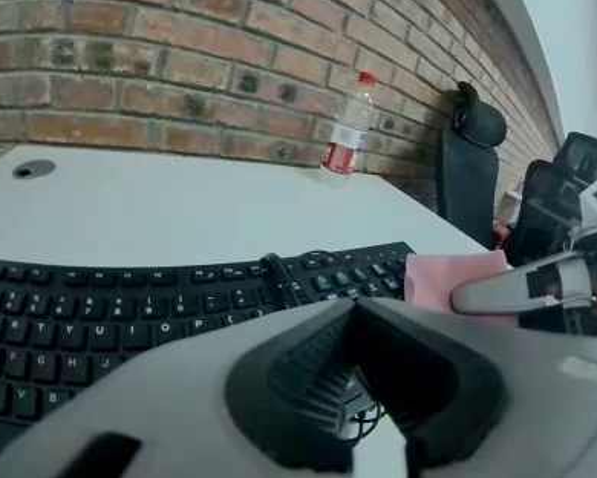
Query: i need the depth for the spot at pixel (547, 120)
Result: About 980 millimetres.
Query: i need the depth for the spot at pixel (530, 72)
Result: About 607 millimetres.
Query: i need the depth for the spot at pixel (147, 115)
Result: About 337 millimetres.
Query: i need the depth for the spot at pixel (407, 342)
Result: About 75 millimetres.
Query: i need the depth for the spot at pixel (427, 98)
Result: About 512 millimetres.
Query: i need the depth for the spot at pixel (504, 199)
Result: About 1230 millimetres.
